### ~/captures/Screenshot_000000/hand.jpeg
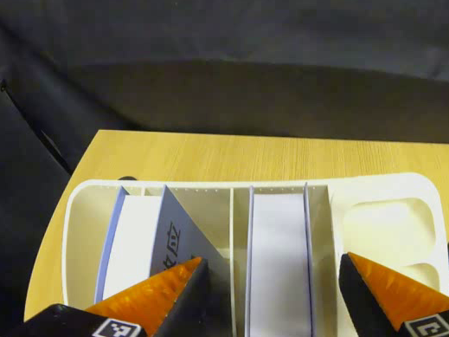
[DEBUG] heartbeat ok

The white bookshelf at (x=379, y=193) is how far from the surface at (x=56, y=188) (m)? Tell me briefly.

Roughly 0.802 meters.

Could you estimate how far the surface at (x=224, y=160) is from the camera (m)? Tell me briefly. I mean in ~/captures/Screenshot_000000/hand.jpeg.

0.466 meters.

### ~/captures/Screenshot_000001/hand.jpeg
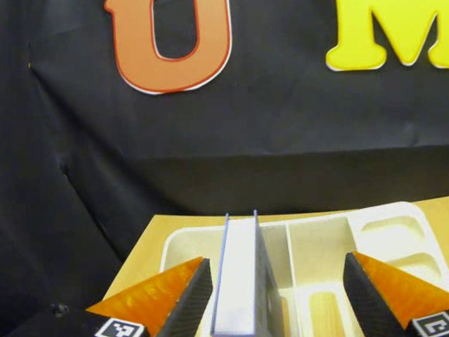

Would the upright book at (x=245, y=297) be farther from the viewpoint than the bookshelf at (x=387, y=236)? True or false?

False.

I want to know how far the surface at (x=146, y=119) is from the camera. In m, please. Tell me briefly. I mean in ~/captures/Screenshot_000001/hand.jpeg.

0.548 meters.

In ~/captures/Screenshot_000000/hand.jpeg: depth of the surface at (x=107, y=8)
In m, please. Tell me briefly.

Roughly 0.302 meters.

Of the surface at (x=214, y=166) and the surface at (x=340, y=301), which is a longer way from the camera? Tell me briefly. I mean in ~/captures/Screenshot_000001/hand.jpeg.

That's the surface at (x=214, y=166).

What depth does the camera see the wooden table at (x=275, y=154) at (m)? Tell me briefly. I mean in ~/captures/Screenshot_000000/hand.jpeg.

Roughly 0.459 meters from the viewpoint.

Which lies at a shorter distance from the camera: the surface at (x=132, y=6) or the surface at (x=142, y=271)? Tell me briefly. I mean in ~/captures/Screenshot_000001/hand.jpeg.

The surface at (x=132, y=6) is nearer.

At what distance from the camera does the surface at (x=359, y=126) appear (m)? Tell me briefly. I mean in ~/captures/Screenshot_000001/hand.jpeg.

Roughly 0.455 meters.

